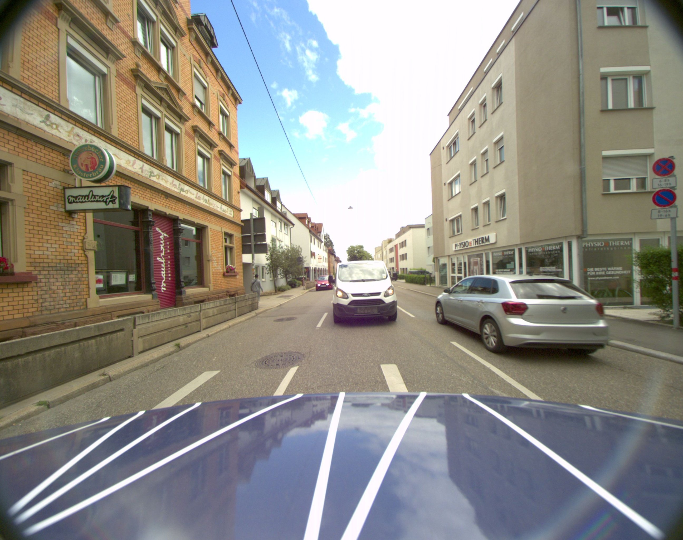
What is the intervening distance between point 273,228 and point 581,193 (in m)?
23.8

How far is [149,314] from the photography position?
708 centimetres

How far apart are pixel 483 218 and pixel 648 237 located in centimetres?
620

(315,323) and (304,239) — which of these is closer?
(315,323)

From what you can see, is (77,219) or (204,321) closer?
(77,219)

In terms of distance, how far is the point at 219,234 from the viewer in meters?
11.3

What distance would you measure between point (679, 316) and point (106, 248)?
1508 centimetres

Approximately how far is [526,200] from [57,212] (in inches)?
583

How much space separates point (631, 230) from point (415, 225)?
151ft

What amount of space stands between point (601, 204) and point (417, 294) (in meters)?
10.7

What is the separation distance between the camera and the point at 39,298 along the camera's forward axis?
466 centimetres

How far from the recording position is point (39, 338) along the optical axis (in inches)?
180

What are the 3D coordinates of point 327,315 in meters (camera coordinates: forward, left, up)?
(9.82, 0.61, -1.74)

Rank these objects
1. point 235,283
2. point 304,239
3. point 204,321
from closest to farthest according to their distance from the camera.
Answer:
point 204,321
point 235,283
point 304,239

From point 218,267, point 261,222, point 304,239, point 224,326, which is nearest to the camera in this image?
point 224,326

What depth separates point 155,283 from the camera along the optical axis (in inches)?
304

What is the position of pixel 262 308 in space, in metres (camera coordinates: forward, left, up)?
(12.87, 4.31, -1.89)

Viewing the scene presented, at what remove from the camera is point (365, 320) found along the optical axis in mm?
7408

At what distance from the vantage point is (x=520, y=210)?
34.4 ft

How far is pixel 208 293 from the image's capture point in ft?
33.5

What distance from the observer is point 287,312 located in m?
11.4

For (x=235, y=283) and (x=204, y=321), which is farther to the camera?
(x=235, y=283)

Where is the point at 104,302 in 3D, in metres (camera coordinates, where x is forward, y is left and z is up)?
(6.12, 6.09, -0.77)
